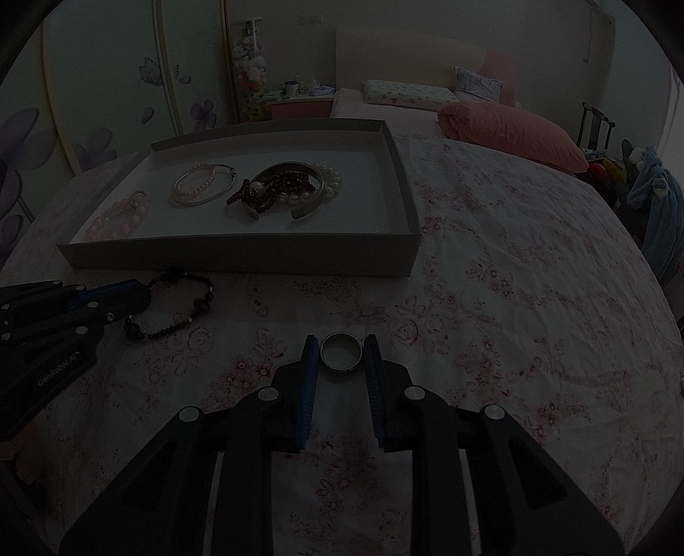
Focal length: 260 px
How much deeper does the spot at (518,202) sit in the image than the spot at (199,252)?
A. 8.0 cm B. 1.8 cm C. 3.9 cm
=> A
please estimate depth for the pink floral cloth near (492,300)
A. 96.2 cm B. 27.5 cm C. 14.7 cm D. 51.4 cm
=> C
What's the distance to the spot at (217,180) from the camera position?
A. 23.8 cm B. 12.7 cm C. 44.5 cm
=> A
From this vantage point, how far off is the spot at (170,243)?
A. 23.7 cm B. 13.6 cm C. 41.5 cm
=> B
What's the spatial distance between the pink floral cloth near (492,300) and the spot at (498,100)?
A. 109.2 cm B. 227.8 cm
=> B
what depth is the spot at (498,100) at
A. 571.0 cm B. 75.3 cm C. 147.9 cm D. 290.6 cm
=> C
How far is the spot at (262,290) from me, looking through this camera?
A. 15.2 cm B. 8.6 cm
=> A
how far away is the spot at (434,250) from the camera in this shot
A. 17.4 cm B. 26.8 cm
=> A
